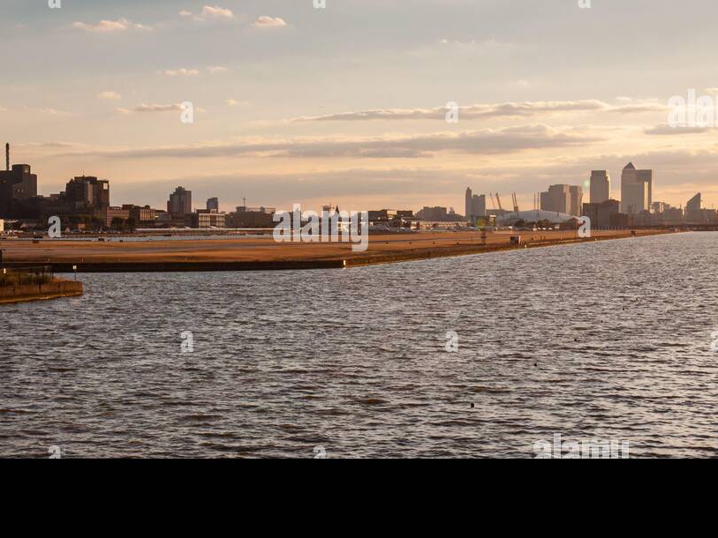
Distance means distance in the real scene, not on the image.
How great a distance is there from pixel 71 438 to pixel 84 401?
6713 millimetres

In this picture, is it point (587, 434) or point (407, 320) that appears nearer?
point (587, 434)

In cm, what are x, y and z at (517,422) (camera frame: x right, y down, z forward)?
(596, 579, 3528)

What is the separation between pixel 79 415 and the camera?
3558 cm

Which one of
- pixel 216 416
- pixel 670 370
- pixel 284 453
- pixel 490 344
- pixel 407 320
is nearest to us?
pixel 284 453

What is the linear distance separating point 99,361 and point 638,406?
28.0 meters

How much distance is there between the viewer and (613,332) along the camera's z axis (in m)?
66.7

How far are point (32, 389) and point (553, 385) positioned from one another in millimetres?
23718

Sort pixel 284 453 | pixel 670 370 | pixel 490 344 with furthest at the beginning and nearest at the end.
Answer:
1. pixel 490 344
2. pixel 670 370
3. pixel 284 453

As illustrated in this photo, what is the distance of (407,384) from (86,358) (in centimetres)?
1883

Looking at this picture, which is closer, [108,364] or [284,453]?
[284,453]

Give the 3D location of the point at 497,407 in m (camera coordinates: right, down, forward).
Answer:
(5.65, 5.64, 38.30)

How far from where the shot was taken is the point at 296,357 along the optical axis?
51993 mm

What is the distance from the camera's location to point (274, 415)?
3589cm

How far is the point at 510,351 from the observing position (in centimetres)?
5614

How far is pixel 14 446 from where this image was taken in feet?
100.0

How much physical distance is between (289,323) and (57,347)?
19.6 m

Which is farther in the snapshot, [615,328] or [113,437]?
[615,328]

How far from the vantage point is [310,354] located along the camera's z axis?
53243 millimetres

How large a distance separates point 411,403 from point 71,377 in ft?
56.4

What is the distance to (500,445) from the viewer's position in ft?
104

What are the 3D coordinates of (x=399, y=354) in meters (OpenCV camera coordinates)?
(2.34, 4.98, 53.96)

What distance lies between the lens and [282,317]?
74122mm
